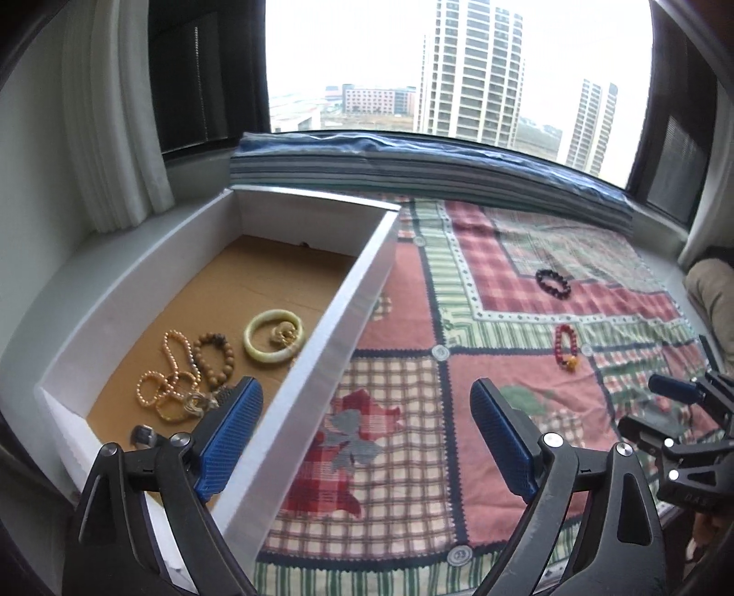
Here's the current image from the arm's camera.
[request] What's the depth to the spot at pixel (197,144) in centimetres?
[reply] 69.3 centimetres
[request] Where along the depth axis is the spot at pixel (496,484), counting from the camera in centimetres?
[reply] 22.0 centimetres
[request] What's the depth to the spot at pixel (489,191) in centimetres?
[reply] 61.6 centimetres
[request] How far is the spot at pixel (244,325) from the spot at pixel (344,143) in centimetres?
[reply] 49.6 centimetres
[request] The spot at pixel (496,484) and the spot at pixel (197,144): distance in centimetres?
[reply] 108.0 centimetres
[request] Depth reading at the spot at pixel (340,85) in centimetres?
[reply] 61.0 centimetres
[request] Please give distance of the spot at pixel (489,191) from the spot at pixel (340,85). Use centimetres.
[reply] 49.5 centimetres
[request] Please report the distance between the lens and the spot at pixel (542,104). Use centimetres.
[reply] 56.1 centimetres
